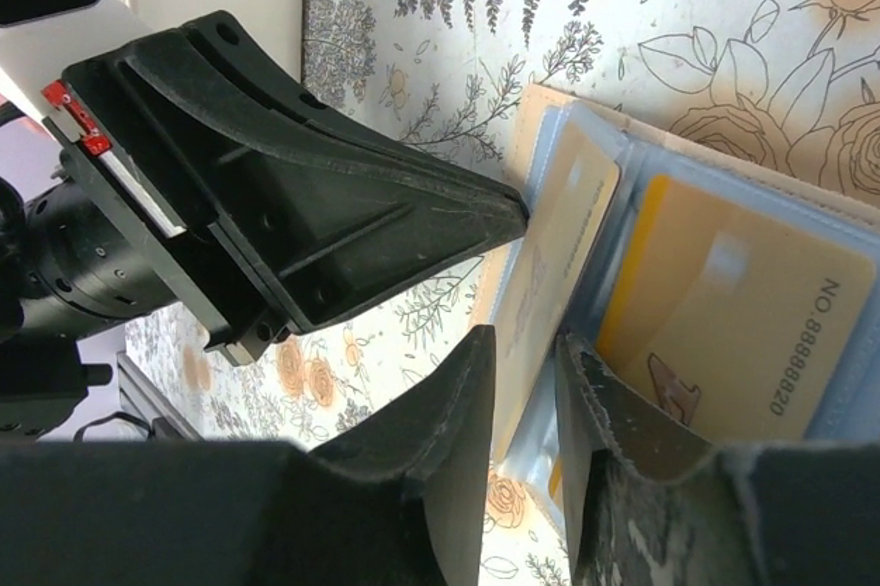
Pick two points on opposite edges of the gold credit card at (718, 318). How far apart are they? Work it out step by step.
Physical size ≈ 4.7 cm
Edges: (617, 277), (836, 367)
Apparent size = √((836 − 617)² + (367 − 277)²) = 237 px
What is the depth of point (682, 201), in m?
0.120
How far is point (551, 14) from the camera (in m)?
0.191
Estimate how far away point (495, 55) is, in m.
0.211
